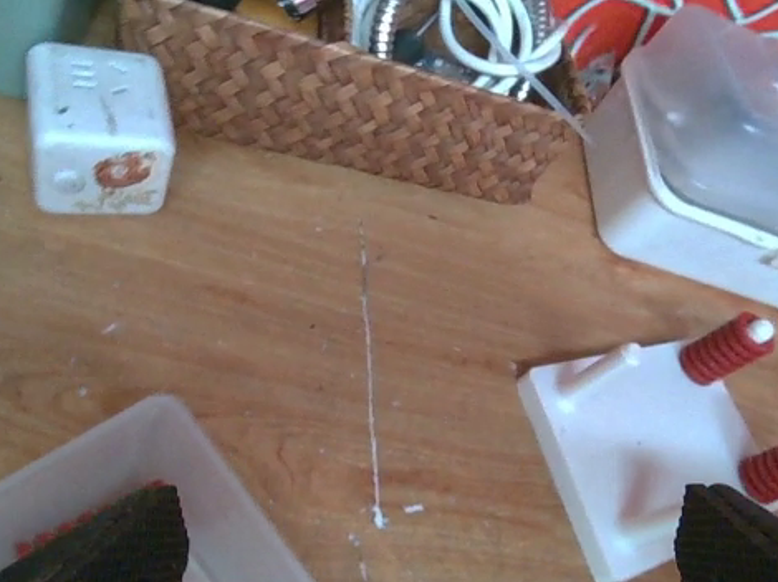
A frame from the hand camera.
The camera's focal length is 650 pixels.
Give me the longest visible dimension of the small red spring near column 740, row 341. close to 6.1 centimetres
Depth of the small red spring near column 740, row 341 from the viewer? It's 39.3 centimetres away.
From where this photo was taken, how far away is the white plastic box near column 752, row 172? Close to 40.7 centimetres.
How wide does the small red spring near column 740, row 341 measure? 2.6 centimetres
